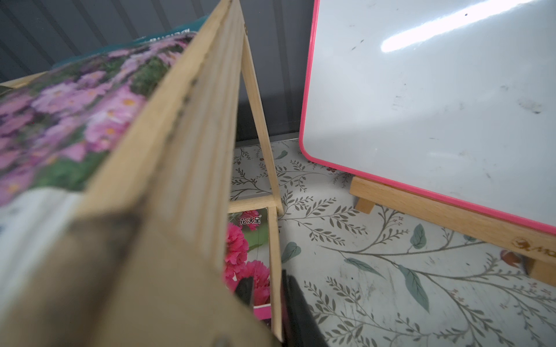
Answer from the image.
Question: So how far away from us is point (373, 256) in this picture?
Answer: 0.222 m

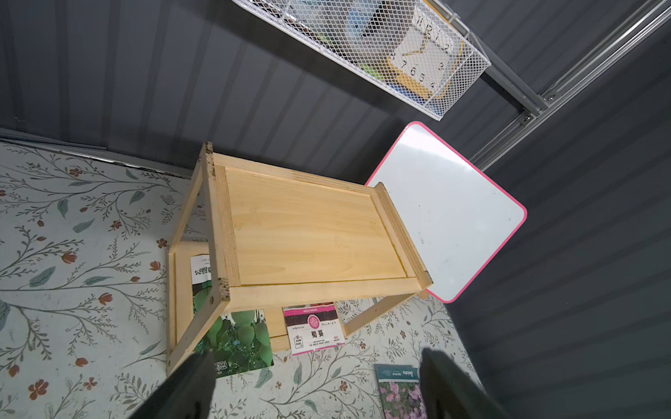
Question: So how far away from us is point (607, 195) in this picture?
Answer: 0.644 m

